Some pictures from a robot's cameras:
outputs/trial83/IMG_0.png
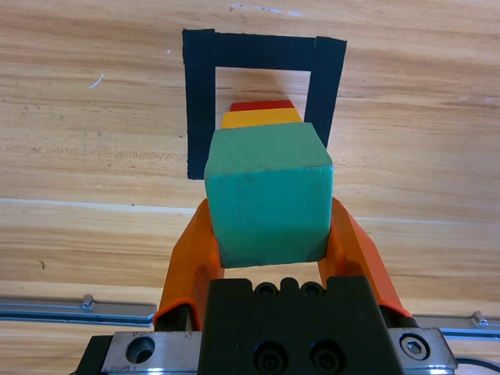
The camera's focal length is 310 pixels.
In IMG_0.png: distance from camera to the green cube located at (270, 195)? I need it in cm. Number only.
10.0
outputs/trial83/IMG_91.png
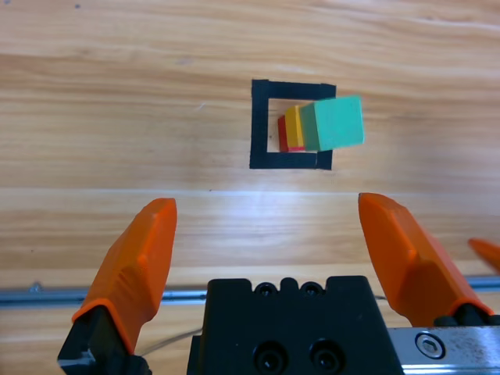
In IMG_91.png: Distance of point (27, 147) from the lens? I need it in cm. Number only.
32.8
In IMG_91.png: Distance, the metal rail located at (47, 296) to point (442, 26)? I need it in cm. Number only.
57.1
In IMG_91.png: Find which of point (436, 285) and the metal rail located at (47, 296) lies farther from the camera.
metal rail located at (47, 296)
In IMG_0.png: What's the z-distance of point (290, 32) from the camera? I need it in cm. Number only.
18.9
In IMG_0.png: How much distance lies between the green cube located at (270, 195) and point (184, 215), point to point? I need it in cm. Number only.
16.6
